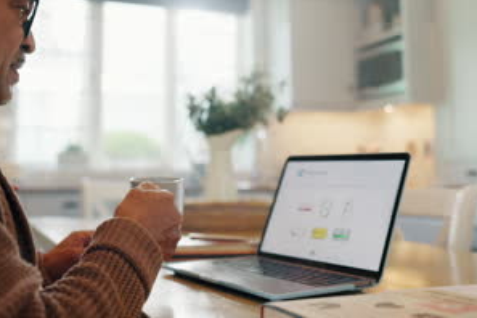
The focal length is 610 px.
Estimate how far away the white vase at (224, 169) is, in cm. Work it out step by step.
Edges: (224, 132), (221, 201)
True span ≈ 23.7 cm
Span in the image = √((224 - 221)² + (201 - 132)²) = 69 px
Depth = focal length · true span / span in the image = 610 · 23.7 / 69 = 209.5 cm
